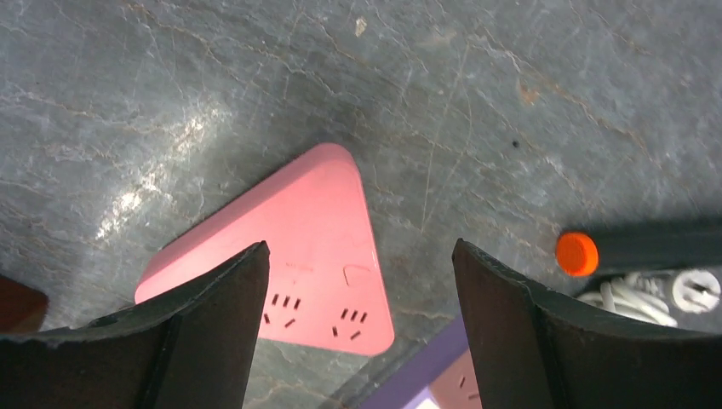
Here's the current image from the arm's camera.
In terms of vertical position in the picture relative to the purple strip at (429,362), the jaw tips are further up.
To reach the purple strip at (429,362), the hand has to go right.
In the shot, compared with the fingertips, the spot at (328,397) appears lower.
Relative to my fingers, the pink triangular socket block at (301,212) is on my left.
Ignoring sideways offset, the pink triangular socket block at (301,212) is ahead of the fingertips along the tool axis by 35mm.
